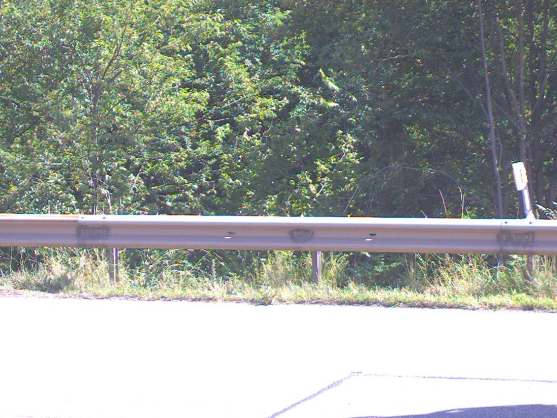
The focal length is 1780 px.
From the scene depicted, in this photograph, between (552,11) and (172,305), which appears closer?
(172,305)

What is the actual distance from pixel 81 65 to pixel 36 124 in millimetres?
1467

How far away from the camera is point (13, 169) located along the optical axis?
2388 centimetres

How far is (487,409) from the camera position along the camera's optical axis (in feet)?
32.5

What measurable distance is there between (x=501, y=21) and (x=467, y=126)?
4.14 feet

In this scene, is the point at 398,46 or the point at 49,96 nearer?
the point at 398,46

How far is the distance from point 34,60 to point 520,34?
768cm

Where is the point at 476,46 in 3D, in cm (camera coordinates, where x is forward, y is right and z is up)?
(2053, 229, 187)

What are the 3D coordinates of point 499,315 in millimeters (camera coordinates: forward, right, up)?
(14852, 1841, -879)

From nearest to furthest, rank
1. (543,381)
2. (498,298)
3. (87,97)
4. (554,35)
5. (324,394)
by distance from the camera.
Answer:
(324,394)
(543,381)
(498,298)
(554,35)
(87,97)

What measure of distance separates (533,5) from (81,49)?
6.74m

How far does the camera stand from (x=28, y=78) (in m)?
25.6

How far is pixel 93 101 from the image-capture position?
2632 centimetres

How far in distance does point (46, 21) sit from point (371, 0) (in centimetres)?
502

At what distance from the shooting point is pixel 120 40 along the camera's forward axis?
987 inches

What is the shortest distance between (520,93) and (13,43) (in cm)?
712

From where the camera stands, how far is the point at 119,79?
24.9 meters

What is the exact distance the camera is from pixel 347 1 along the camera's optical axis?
22.1 metres

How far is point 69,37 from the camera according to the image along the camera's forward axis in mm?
24878

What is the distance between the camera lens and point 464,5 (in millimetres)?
20703

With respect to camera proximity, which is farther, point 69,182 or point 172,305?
point 69,182

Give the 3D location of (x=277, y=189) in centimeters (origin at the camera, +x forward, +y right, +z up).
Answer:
(2492, -1, 27)

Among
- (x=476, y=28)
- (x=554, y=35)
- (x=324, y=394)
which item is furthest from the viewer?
(x=554, y=35)
